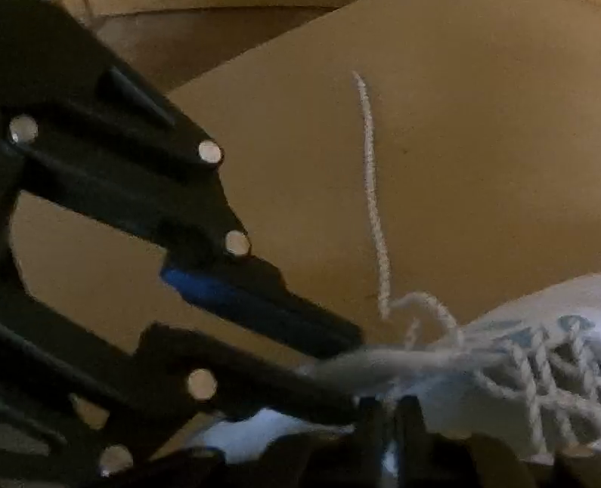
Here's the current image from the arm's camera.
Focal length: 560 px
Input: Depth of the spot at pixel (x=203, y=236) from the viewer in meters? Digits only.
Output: 0.154
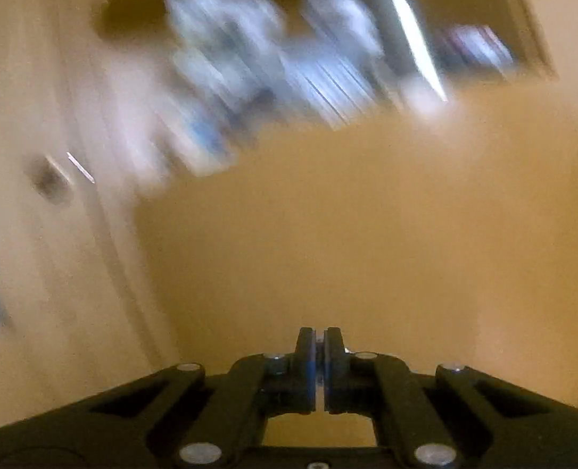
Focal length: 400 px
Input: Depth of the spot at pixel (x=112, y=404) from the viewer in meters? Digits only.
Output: 0.069
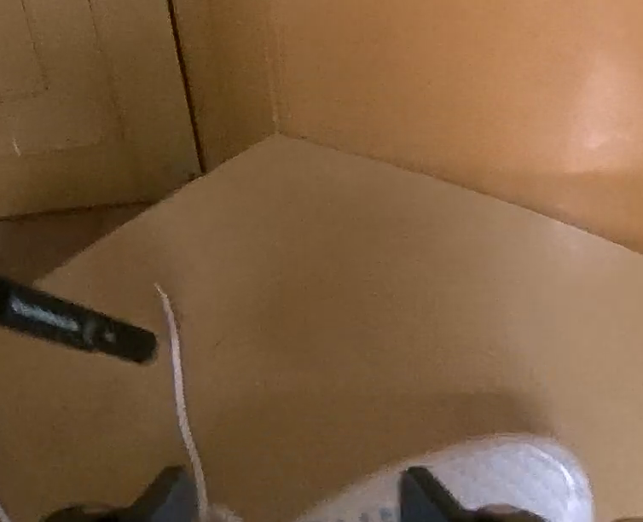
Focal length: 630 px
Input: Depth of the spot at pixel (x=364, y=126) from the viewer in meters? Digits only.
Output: 0.559
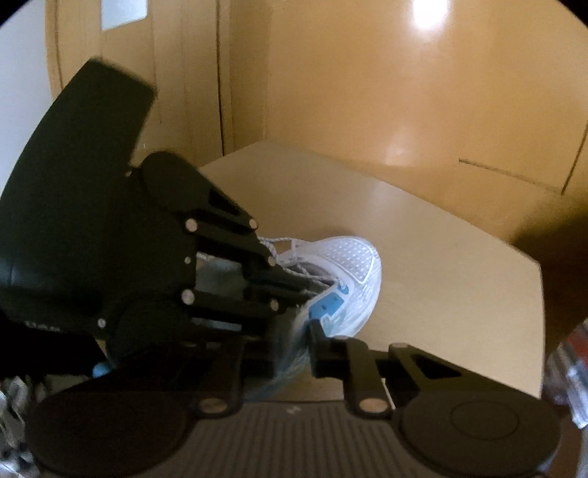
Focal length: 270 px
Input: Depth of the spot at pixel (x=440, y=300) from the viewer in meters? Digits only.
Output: 0.285
